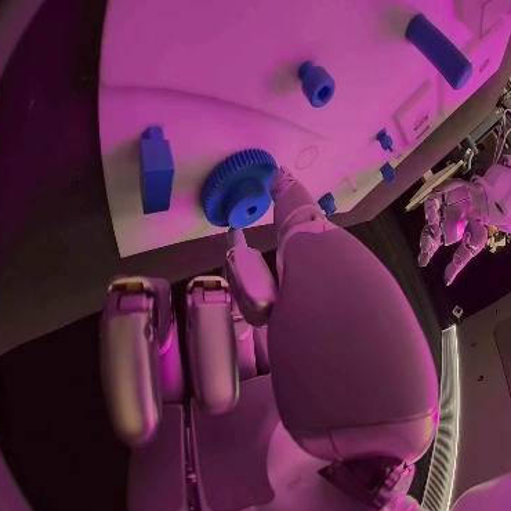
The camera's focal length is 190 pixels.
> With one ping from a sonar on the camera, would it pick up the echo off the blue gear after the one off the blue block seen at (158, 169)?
Yes.
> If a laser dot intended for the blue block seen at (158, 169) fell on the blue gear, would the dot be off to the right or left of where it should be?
Right.
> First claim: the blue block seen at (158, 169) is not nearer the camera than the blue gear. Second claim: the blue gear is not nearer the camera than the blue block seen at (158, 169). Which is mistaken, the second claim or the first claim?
The first claim.
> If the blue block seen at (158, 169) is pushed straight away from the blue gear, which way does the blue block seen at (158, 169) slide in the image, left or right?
Left.
